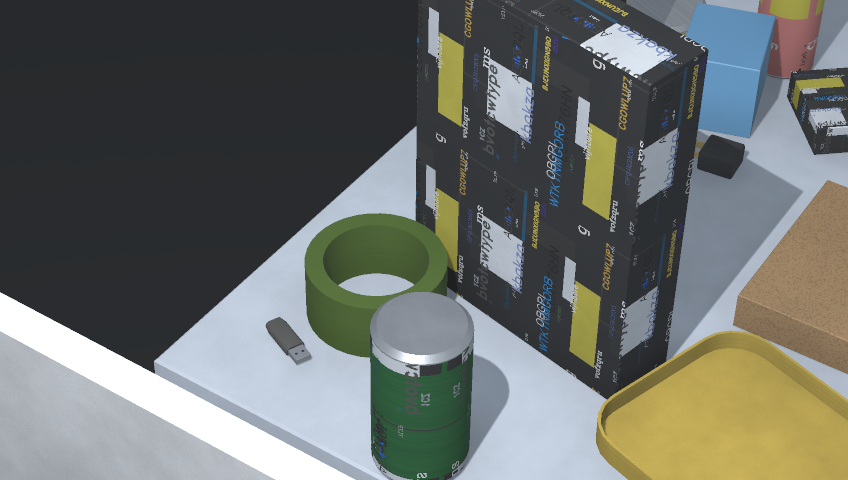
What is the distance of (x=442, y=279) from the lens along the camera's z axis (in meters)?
1.33

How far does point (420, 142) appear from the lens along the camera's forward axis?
4.379 feet

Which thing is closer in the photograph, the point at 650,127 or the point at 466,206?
the point at 650,127

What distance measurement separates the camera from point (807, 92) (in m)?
1.54

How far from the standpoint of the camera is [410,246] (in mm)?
1379

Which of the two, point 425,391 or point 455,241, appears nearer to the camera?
point 425,391

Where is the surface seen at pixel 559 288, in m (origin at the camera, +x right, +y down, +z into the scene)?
(0.093, 0.033, 1.293)

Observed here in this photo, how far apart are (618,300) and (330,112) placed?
4.680 ft

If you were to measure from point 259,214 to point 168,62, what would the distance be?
368 mm

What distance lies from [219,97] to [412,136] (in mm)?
1165

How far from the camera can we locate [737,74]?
1.50 m

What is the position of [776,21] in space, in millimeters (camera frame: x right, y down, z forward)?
(291, -181, 1560)

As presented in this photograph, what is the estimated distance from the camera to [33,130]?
259.7 centimetres

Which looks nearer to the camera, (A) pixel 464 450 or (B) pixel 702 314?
(A) pixel 464 450

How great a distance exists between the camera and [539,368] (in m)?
1.34

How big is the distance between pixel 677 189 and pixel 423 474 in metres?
0.25

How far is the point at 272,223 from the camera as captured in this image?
245.6 cm
